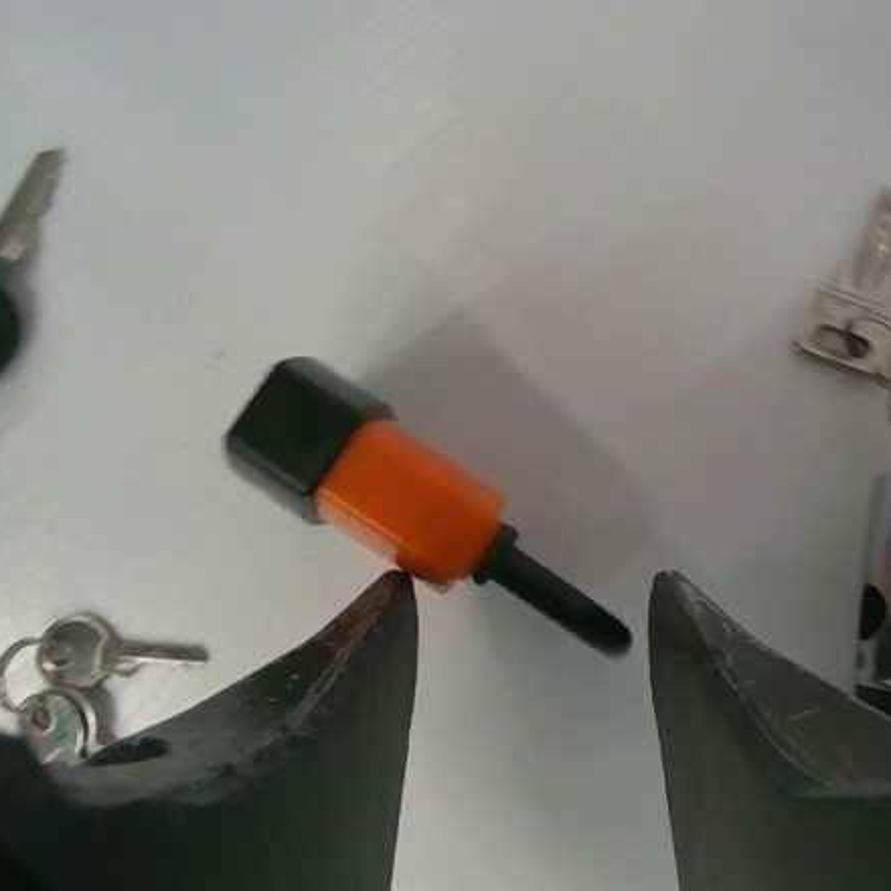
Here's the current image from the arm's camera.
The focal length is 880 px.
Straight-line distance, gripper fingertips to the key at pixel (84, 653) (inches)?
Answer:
3.6 inches
